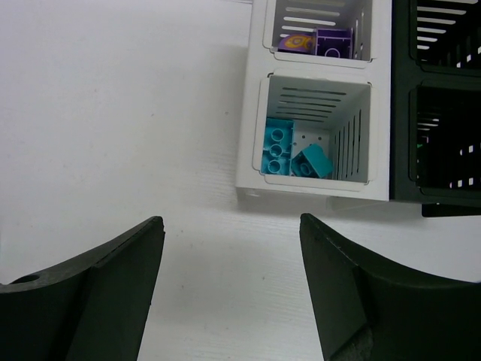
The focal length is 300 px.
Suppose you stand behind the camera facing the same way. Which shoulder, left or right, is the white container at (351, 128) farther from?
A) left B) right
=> A
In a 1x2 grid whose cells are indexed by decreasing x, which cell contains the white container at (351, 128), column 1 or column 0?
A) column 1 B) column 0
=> B
